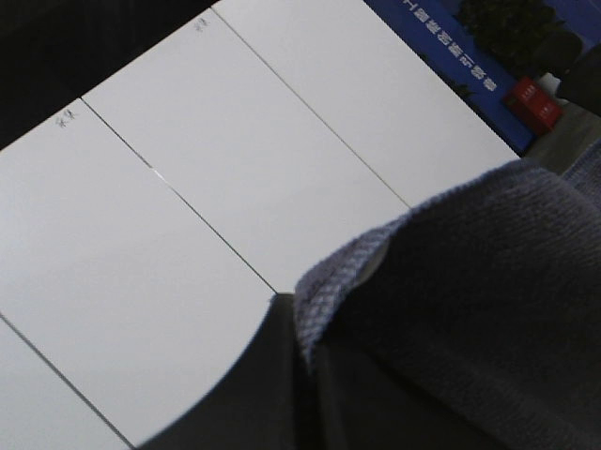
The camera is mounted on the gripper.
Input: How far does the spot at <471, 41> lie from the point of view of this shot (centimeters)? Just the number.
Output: 288.0
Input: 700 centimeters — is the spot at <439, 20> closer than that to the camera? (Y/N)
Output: Y
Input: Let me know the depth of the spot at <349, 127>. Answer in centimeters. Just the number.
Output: 113.8
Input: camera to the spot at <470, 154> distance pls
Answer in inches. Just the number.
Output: 47.5
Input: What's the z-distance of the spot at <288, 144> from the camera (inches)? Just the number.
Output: 42.7
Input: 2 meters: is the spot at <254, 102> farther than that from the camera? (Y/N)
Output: N
